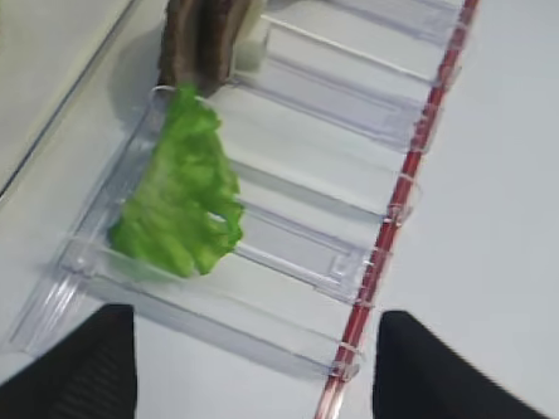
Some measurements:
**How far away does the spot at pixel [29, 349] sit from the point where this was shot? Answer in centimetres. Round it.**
35 cm

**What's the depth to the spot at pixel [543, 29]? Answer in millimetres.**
490 mm

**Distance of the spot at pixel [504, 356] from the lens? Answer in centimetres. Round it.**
38 cm

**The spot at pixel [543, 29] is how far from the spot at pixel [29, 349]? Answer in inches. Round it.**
17 in

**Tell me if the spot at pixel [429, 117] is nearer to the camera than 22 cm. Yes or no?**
no

